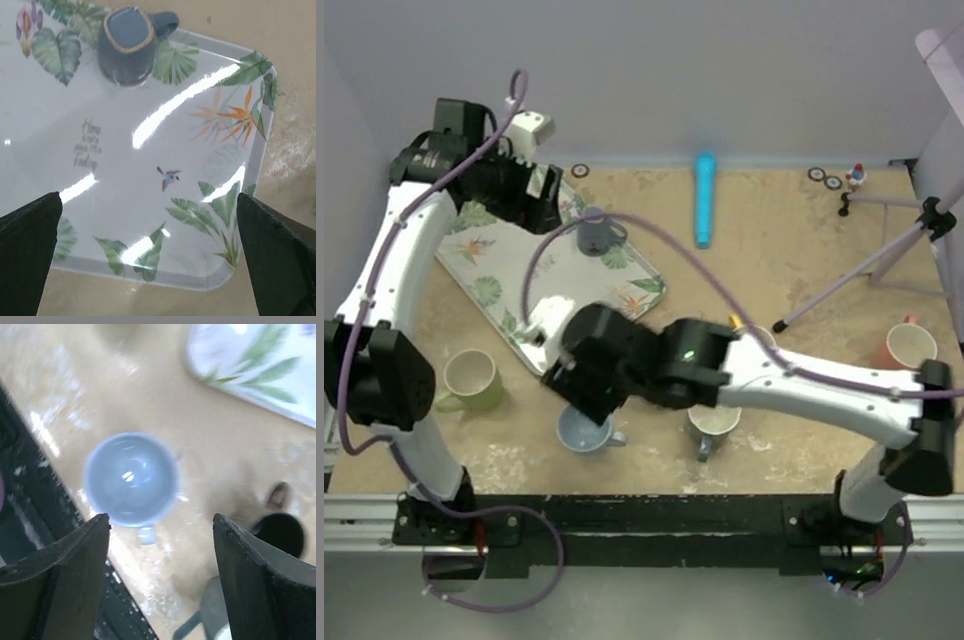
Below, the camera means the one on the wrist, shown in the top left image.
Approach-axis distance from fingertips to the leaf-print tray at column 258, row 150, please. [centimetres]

Approximately 17.2 centimetres

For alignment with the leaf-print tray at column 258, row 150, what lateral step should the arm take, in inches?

Right by 5.0 inches

